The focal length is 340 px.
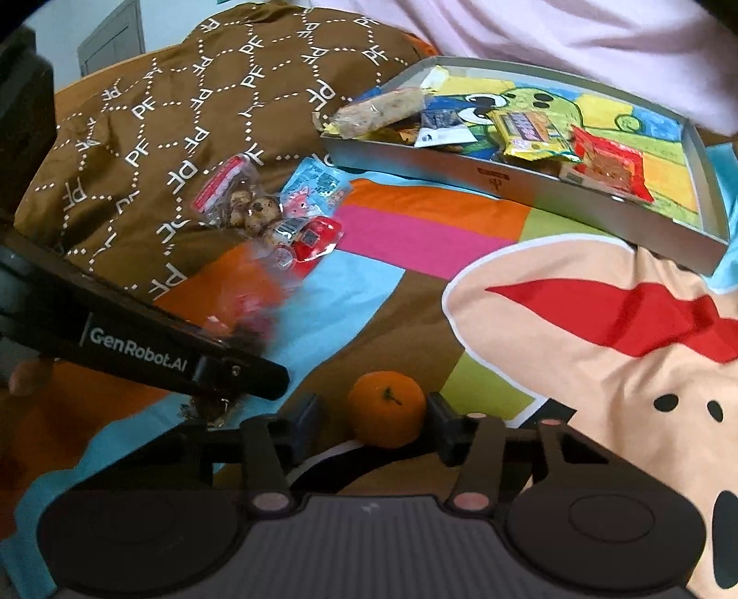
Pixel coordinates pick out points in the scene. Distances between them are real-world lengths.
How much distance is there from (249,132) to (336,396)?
0.867 ft

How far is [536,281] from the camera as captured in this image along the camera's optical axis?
200mm

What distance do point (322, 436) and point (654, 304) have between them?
21.1 cm

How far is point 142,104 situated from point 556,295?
480mm

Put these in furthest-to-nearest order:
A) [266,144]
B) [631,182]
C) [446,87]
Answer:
[446,87], [266,144], [631,182]

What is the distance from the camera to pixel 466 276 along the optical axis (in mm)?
220

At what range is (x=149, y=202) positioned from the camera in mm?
256

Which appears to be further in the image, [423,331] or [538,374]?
[423,331]

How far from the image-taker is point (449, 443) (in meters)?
0.095

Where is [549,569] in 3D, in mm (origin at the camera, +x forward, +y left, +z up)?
(35, -26, -37)

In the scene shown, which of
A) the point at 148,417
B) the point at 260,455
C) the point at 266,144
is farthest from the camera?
the point at 266,144

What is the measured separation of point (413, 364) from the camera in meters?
0.183

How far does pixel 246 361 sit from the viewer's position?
13.4cm

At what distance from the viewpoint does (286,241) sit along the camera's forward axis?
0.757 ft

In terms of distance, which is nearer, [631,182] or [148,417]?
[148,417]

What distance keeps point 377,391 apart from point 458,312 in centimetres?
9.7

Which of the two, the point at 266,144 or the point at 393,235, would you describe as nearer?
the point at 393,235

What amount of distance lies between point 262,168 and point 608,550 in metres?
0.337

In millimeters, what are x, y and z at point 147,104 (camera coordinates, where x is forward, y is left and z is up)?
(290, 277, 267)

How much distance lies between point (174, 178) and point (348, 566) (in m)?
0.331

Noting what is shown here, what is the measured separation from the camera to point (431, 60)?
0.357m

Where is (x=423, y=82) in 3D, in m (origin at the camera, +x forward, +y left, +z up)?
(0.362, -0.067, 0.309)

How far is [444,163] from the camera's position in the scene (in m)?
0.232
